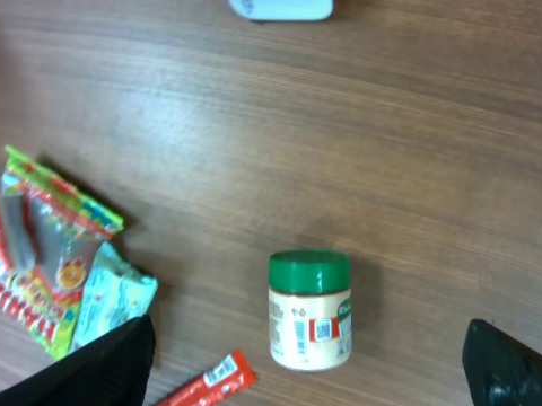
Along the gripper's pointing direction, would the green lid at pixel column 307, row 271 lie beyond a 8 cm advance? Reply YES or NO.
YES.
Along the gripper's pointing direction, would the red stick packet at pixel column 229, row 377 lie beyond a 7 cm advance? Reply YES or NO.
YES.
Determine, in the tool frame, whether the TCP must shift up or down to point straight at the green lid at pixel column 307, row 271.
Down.
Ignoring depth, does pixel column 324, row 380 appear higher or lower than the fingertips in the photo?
Lower.
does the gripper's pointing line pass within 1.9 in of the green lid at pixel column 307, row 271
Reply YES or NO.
NO.
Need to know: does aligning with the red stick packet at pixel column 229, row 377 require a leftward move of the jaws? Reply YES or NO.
YES.
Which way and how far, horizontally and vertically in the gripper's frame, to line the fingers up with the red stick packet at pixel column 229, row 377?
Left by 7.5 cm, down by 22.4 cm.
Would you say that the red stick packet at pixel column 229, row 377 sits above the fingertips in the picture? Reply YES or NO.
NO.
